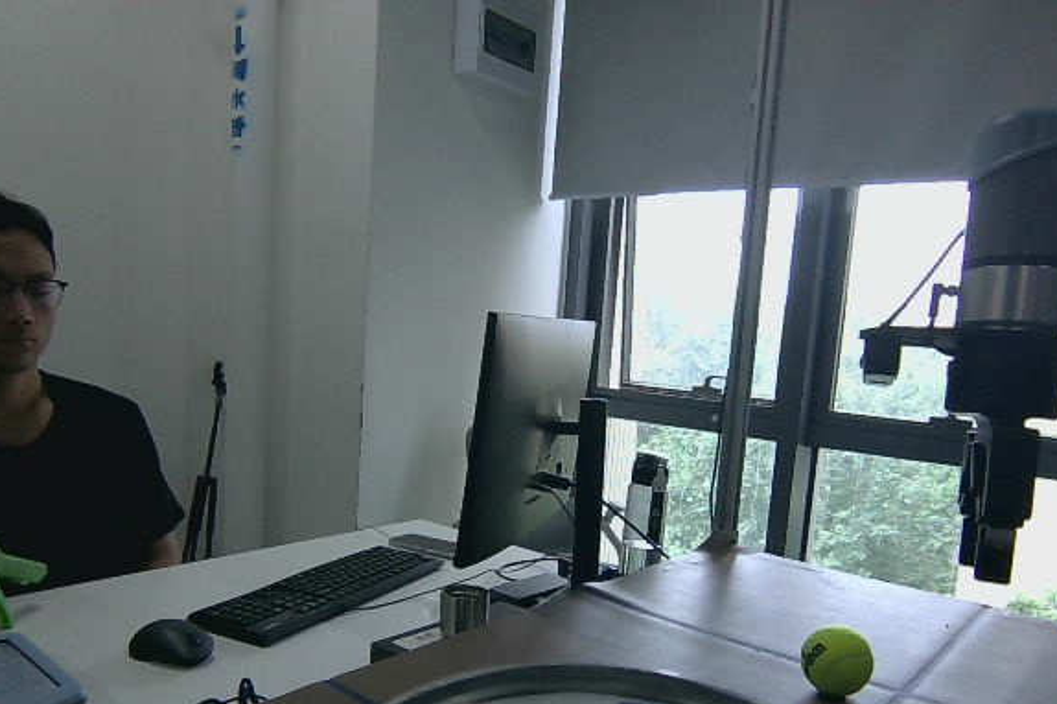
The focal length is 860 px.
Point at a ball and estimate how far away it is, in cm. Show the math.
Position in the image: (838, 655)
Endpoints: (801, 660), (873, 660)
Size in the image = 873 - 801 = 72 px
Real size ~ 6.5 cm
Depth = focal length * real size / size in the image = 860 * 6.5 / 72 = 77.6 cm
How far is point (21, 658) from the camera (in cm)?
97.6
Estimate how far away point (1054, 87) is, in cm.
197.8
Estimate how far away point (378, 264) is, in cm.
242.8
